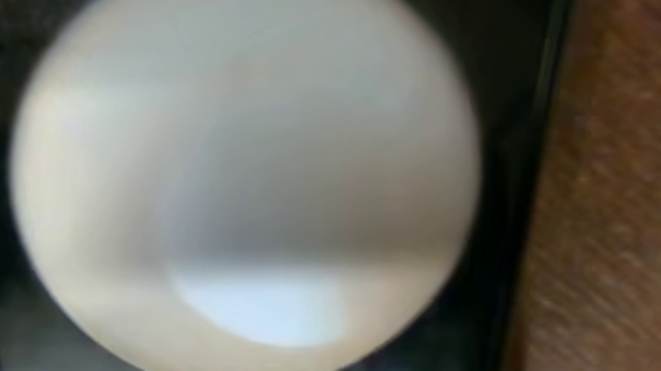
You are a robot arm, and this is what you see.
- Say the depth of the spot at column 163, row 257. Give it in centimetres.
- 7.9 centimetres
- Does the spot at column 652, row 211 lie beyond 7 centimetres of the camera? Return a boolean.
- true
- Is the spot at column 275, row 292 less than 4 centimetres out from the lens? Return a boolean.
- false
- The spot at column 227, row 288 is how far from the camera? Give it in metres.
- 0.082 metres
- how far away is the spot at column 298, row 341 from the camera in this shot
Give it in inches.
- 3.4 inches
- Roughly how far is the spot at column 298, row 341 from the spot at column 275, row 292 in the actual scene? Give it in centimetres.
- 0.9 centimetres
